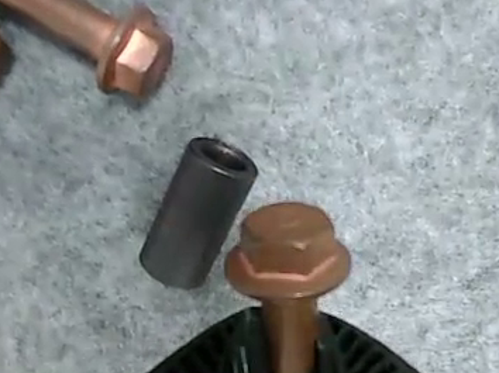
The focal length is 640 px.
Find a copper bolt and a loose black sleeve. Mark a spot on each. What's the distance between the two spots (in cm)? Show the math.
Copper bolt: at (286, 248), depth: about 10.9 cm
Loose black sleeve: at (198, 230), depth: about 15.6 cm
Difference in the image plane: about 2.3 cm
Depth difference = 15.6 - 10.9 = 4.7 cm
Straight-line distance = sqrt(difference in the image plane^2 + depth difference^2) = sqrt(2.3^2 + 4.7^2) = 5.2 cm
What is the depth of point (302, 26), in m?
0.144
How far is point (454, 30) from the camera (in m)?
0.144
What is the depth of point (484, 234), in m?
0.170
